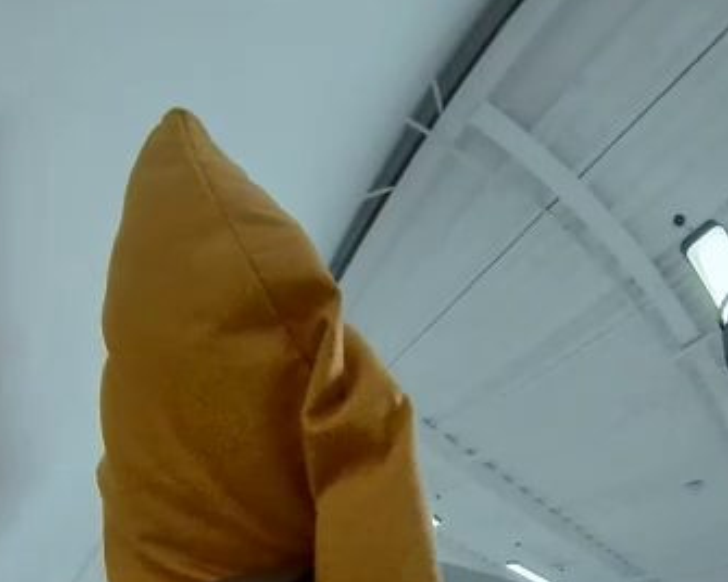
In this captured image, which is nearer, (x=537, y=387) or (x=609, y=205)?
(x=609, y=205)

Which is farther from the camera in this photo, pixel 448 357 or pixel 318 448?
pixel 448 357

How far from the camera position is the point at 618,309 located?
1.437m

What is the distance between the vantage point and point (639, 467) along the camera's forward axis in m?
1.762

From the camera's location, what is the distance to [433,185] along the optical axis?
5.099 ft

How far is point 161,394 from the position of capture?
93 millimetres

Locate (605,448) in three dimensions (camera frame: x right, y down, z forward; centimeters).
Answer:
(173.3, 99.5, 182.9)

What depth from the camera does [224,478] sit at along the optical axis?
8.2 centimetres

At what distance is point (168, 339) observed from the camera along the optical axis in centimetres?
9.7

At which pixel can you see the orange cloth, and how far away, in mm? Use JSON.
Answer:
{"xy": [370, 552], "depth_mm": 58}

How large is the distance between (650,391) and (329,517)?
2277 mm

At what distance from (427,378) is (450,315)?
1.837 feet

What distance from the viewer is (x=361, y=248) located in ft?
5.550

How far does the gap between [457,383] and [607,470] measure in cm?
142.1

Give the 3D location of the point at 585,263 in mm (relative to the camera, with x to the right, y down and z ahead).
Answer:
(1022, -178, 1421)

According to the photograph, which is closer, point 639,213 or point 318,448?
point 318,448

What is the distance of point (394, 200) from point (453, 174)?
0.288m

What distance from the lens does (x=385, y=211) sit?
1.550m
